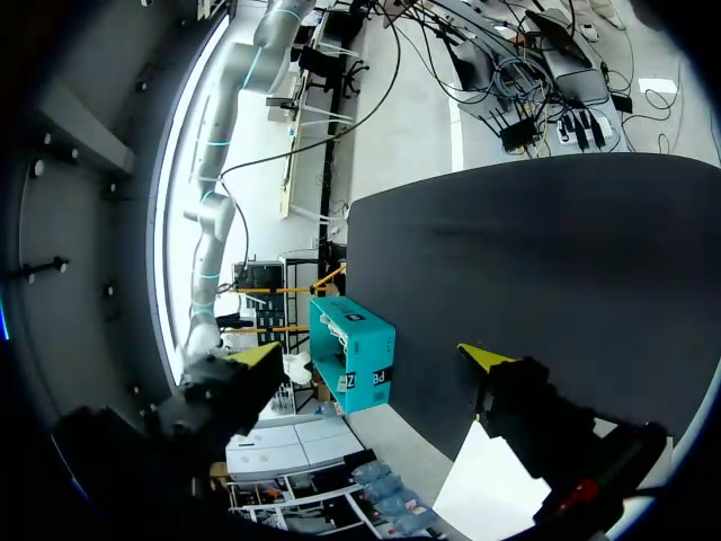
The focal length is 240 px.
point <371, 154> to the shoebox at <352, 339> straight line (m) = 2.2
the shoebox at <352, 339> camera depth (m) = 0.6
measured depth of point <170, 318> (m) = 2.5
